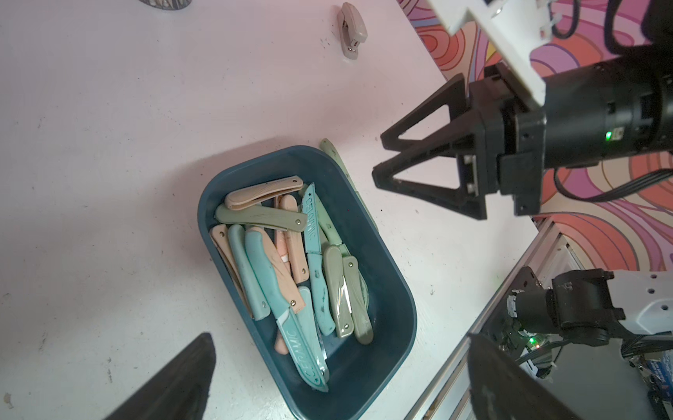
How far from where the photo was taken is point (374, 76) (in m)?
0.499

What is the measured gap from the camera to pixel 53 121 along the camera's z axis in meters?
0.251

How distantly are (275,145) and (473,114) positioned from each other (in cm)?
26.0

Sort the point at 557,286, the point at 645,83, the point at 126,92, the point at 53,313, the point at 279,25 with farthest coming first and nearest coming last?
the point at 279,25
the point at 557,286
the point at 126,92
the point at 53,313
the point at 645,83

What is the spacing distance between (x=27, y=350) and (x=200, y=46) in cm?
34.6

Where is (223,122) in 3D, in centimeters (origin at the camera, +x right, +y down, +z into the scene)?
(-14.3, -10.4, 33.0)

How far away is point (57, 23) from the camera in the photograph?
279 mm

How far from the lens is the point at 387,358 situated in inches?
10.75

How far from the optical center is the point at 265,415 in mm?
256

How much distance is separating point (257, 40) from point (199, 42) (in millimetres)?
86

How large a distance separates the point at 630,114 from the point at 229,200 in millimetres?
307

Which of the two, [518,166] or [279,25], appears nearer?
[518,166]

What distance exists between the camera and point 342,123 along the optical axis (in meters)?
0.419

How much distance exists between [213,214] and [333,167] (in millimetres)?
141

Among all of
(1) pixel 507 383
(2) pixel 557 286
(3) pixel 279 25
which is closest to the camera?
(1) pixel 507 383

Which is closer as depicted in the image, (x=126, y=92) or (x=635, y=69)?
(x=635, y=69)

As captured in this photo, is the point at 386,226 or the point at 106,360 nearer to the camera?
the point at 106,360

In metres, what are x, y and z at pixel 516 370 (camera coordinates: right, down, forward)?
(0.051, 0.042, 0.075)

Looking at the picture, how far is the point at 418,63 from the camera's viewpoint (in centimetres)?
59.3

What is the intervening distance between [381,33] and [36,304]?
658mm

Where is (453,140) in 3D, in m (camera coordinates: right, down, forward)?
(0.072, -0.041, 0.160)

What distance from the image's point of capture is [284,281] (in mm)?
285

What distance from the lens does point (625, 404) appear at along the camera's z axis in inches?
19.97
